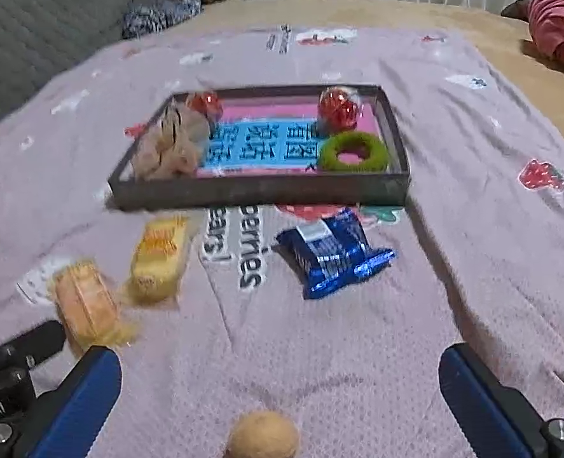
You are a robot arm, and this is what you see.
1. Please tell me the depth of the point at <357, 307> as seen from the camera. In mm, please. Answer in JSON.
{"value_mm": 256}
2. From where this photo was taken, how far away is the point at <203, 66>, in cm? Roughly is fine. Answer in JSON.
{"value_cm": 69}
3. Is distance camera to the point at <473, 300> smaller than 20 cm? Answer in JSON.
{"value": false}
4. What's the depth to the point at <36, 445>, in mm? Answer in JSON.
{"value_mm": 59}
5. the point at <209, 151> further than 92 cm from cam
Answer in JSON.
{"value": false}
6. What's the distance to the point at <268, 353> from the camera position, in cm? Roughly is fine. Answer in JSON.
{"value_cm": 23}
